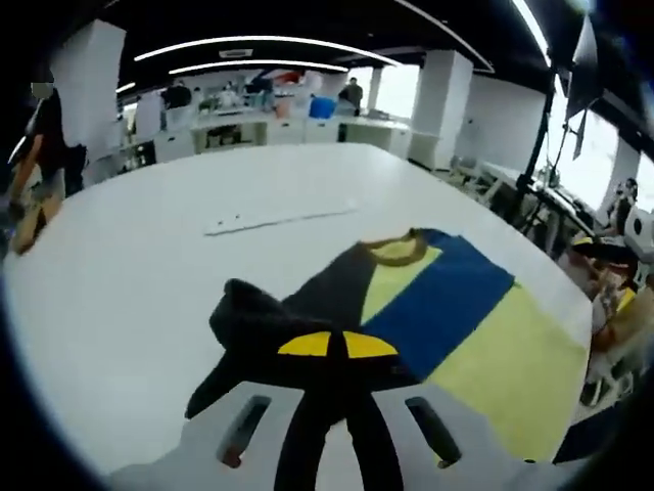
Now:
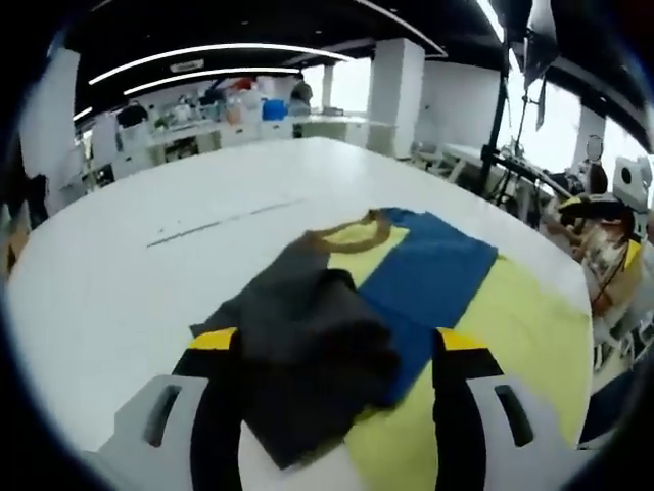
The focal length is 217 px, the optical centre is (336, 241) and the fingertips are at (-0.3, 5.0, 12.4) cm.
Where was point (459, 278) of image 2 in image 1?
[476, 300]
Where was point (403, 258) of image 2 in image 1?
[433, 276]
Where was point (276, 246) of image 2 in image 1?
[330, 253]
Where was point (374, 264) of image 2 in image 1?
[409, 279]
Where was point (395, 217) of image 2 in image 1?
[432, 238]
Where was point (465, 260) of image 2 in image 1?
[485, 284]
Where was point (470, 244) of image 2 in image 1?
[492, 270]
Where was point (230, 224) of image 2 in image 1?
[285, 226]
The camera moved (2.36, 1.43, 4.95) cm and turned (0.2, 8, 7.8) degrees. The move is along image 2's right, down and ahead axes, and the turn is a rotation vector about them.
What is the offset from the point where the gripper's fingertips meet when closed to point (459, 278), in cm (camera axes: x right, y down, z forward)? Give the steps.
Match in image 1: (476, 300)
Lens distortion: too large to triangulate
Depth ≈ 23.2 cm
Right of the camera ≈ 15.1 cm
Down from the camera ≈ 4.5 cm
From the fingertips = (right, down, depth) − fingertips = (15.1, 4.5, 23.2) − (-0.3, 5.0, 12.4) = (15.4, -0.5, 10.8) cm
Is that point where the fingertips would close? no
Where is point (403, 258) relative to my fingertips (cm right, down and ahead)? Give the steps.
Match in image 1: (433, 276)
Lens distortion: small
Without the rotation = (433, 276) rotated by (-0.2, -8, -7.8) degrees = (402, 264)
Parallax in y = 264 − 258 = 6 px, too small to triangulate
Depth ≈ 25.6 cm
Right of the camera ≈ 8.2 cm
Down from the camera ≈ 2.0 cm
From the fingertips = (right, down, depth) − fingertips = (8.2, 2.0, 25.6) − (-0.3, 5.0, 12.4) = (8.5, -3.0, 13.2) cm
Is that point where the fingertips would close? no
